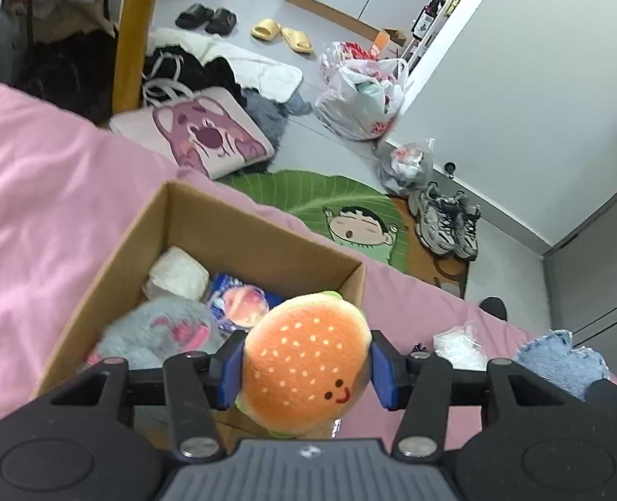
is the grey-and-pink plush at column 163, row 334 nearer to camera compared to the open cardboard box at column 233, row 237
Answer: Yes.
Guess how far the pink bed at column 13, row 197 is from the lens. Give it in cm.
Answer: 26 cm.
Could you estimate how far point column 0, row 291 is from the camera? Give it in cm.
Answer: 22 cm.
Camera distance of the hamburger plush at column 305, row 359? Give it in cm.
Answer: 12 cm.
What's the range from the camera to point column 17, row 293? Give it in cm.
Answer: 23 cm.
depth of point column 543, row 283
Give it in cm.
Answer: 132 cm.
is point column 395, row 147 behind point column 182, row 253 depth-wise
Answer: Yes.
